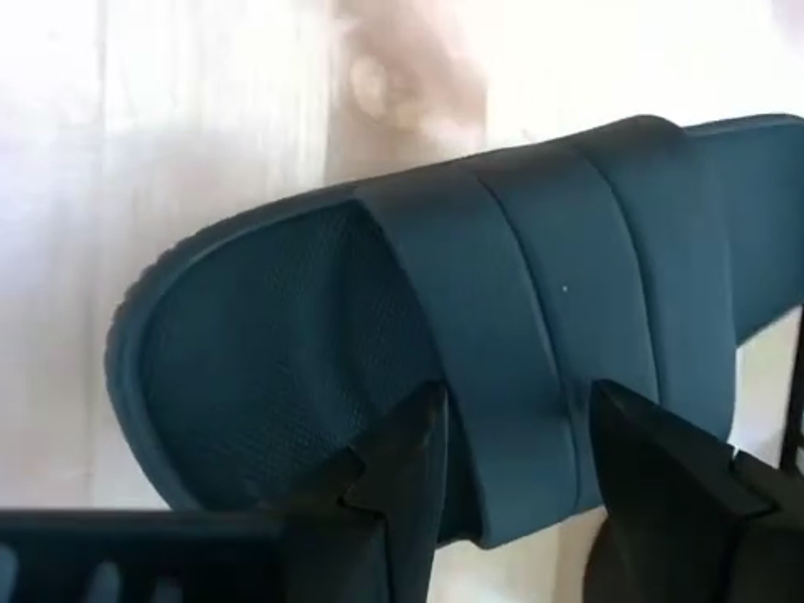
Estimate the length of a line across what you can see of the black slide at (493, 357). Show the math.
Physical size ~ 7.8 cm
Opposite edges: (449, 163), (532, 529)
Size in the image = sqrt((532 - 449)**2 + (529 - 163)**2) = 375 px
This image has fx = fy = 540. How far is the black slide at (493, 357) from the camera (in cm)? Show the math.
Depth = focal length * physical size / size in the image = 540 * 7.8 / 375 = 11.2 cm
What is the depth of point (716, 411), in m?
0.12
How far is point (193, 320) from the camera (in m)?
0.11
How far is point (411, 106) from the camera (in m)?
0.15
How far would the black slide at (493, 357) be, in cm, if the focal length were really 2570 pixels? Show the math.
Depth = focal length * physical size / size in the image = 2570 * 7.8 / 375 = 53.5 cm
